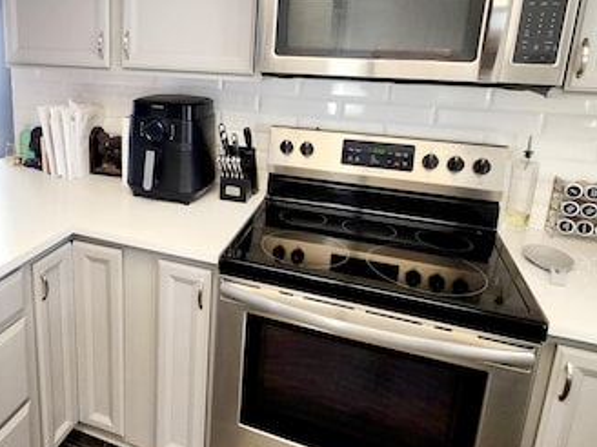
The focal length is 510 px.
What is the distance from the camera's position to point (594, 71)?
1.43 m

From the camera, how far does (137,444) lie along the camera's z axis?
1708mm

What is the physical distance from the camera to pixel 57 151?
1889 mm

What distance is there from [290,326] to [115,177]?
106 cm

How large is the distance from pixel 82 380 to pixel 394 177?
4.17 feet

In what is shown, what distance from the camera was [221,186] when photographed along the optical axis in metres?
1.81

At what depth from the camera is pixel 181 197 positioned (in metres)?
1.72

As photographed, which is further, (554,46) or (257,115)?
(257,115)

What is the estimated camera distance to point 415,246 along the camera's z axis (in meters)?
1.63

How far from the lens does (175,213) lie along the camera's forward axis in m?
1.65

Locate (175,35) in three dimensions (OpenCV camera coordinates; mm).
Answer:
(-411, -628, 1610)

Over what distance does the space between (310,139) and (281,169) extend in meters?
0.15

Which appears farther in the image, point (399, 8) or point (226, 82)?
point (226, 82)

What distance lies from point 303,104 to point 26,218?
104 cm

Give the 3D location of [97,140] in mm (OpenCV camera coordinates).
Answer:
(-847, -349, 1991)

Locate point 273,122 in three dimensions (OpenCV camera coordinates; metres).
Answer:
(-0.10, -0.38, 1.89)

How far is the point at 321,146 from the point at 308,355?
0.73 metres

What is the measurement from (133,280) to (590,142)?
1.45 m

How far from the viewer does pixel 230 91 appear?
189cm

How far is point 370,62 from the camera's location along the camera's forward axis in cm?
143

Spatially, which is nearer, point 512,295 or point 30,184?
point 512,295
